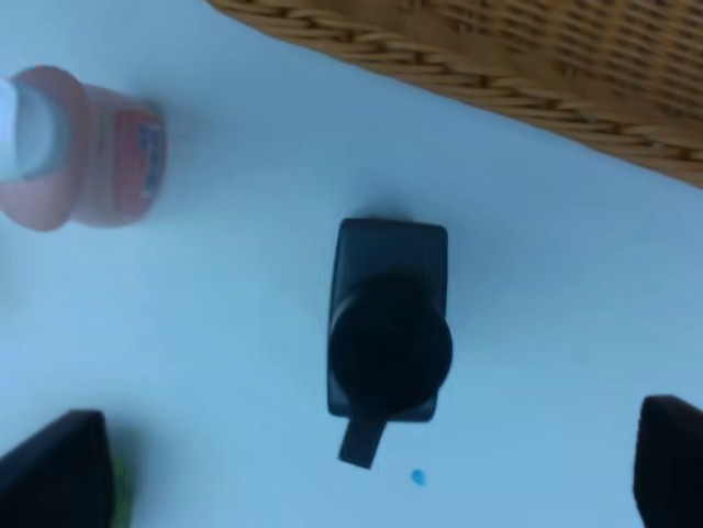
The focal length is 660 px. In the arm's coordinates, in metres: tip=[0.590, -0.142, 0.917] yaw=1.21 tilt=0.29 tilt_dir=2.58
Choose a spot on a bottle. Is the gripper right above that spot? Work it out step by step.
Bottle: pixel (105, 147)
Going straight down, the gripper lands at: (350, 343)
Gap right in the image ≈ -0.087 m
Gap up in the image ≈ 0.063 m
Image right, in the arm's axes = (cos(yaw), sin(yaw)) = (cos(1.21), sin(1.21)) = (0.353, 0.936)
Image up, in the arm's axes = (-sin(yaw), cos(yaw)) = (-0.936, 0.353)
Move = gap right × image right + gap up × image up = -0.087 × (0.353, 0.936) + 0.063 × (-0.936, 0.353) = (-0.090, -0.059) m
Goal = tip + move = (0.590, -0.142) + (-0.090, -0.059) = (0.500, -0.201) m
Length of the move = √((-0.090)² + (-0.059)²) = 0.108 m
Lined up (within 0.02 m)? 0.108 ≥ 0.02, so no
